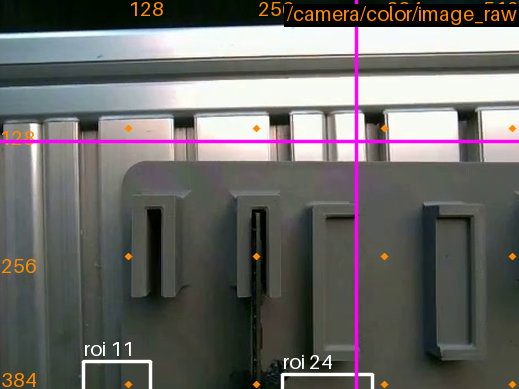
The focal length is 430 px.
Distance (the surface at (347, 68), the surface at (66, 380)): 6.9 in.
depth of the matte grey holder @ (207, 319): 6.6 in.
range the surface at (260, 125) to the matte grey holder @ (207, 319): 3.2 in.
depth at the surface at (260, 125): 7.0 in.
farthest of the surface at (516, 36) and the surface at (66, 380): The surface at (516, 36).
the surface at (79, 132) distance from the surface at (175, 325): 3.5 in.
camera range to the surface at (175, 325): 6.5 in.
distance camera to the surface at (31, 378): 6.5 in.
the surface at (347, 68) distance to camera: 7.3 in.
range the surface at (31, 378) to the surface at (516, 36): 9.8 in.
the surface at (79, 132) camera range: 6.8 in.
